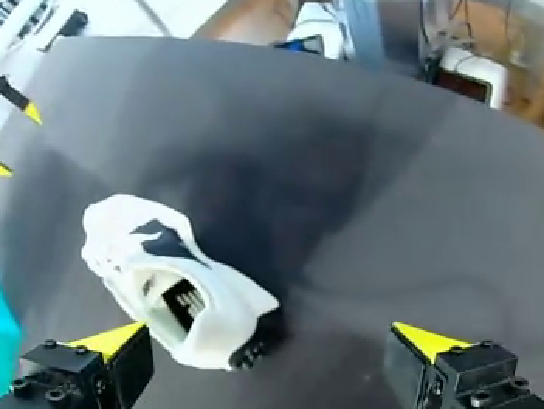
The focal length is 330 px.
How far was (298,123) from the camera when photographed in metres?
0.395

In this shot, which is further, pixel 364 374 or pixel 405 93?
pixel 405 93

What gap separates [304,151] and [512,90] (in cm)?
120.8

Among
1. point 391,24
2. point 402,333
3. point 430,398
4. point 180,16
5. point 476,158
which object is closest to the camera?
point 430,398

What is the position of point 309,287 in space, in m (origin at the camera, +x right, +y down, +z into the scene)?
(0.038, 0.085, 0.328)

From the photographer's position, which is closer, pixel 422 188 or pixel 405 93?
pixel 422 188

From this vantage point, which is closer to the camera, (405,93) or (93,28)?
(405,93)

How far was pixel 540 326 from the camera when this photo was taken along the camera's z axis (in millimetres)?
229

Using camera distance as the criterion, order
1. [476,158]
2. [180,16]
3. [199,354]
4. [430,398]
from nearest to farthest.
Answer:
[430,398] < [199,354] < [476,158] < [180,16]

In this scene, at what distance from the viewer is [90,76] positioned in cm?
62.7

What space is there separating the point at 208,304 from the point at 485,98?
88.6 centimetres

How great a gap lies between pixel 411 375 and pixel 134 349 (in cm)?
8.6

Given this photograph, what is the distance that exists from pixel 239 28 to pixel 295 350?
5.730 feet

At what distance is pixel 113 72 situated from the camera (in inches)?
23.29

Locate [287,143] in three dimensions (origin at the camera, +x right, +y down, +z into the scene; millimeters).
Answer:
(19, -74, 391)

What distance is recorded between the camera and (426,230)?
305mm

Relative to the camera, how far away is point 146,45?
0.579m

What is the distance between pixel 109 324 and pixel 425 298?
1.314 ft

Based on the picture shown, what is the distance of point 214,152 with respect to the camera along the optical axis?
42.3 centimetres

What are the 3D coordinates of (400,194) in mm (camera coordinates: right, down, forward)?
(135, -10, 325)

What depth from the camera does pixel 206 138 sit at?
17.18 inches

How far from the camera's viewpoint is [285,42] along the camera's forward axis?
1.015 m

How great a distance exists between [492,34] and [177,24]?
1.744 meters
